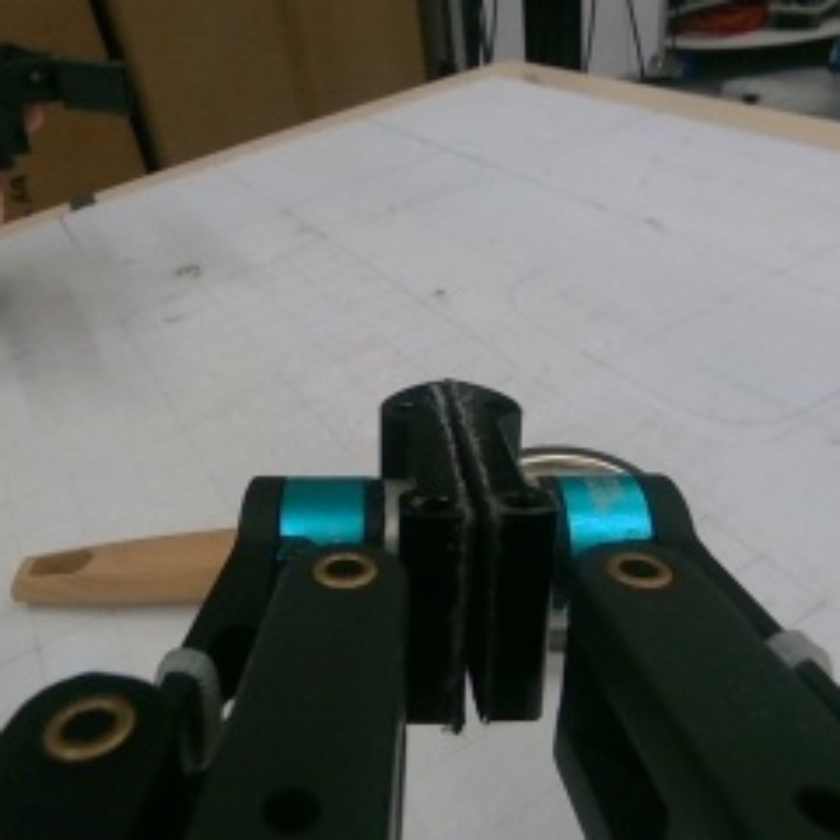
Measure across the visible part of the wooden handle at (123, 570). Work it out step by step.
Actual span ≈ 1.8 cm
Endpoints: (120, 544), (127, 603)
Span in pixels = √((127 - 120)² + (603 - 544)²) = 59 px
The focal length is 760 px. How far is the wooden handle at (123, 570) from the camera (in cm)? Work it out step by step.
Distance = focal length · actual span / span in pixels = 760 · 1.8 / 59 = 23.2 cm
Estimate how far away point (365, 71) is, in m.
2.039
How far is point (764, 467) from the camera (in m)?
0.235
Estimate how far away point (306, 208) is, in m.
0.499
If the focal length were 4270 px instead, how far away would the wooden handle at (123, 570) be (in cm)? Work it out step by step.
Distance = focal length · actual span / span in pixels = 4270 · 1.8 / 59 = 130.3 cm
